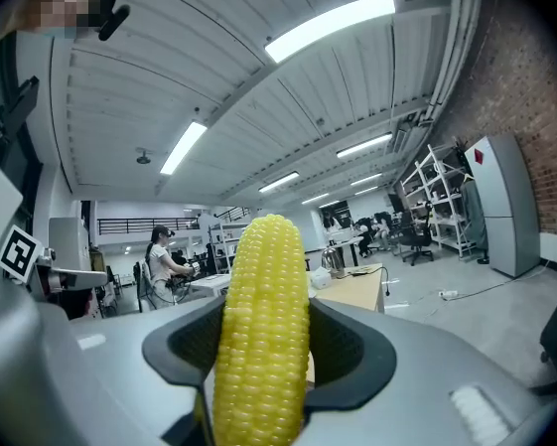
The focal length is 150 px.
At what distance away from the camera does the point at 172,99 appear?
114.0 centimetres

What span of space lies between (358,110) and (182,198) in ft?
13.95

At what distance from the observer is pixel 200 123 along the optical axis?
1296 millimetres

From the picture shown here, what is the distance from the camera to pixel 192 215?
18.100 ft

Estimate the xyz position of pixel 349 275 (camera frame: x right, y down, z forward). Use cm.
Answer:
(47.9, 35.0, 92.0)

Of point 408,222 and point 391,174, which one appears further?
point 391,174

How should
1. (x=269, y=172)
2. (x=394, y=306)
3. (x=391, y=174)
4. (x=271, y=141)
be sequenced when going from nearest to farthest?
1. (x=394, y=306)
2. (x=271, y=141)
3. (x=269, y=172)
4. (x=391, y=174)

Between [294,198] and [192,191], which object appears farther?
[294,198]

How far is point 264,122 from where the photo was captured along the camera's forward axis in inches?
79.16

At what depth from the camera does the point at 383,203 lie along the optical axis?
14.846ft

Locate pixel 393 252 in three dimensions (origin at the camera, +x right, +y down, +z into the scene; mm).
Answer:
(2819, 726, 3138)

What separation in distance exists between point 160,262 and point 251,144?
2.30m

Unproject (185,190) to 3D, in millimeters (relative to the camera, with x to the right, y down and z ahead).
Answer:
(-2337, -827, 3310)

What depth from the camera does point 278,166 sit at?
3.24 meters

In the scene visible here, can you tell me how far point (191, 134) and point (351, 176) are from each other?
4689 millimetres

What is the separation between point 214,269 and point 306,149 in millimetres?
3816

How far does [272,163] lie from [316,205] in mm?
2540

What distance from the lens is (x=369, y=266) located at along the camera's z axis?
0.97 meters

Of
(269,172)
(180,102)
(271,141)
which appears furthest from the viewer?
(269,172)

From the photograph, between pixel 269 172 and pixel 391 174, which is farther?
pixel 391 174

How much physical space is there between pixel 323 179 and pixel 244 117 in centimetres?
318.0

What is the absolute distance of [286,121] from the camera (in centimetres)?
208.7

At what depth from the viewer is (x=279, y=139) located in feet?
8.21
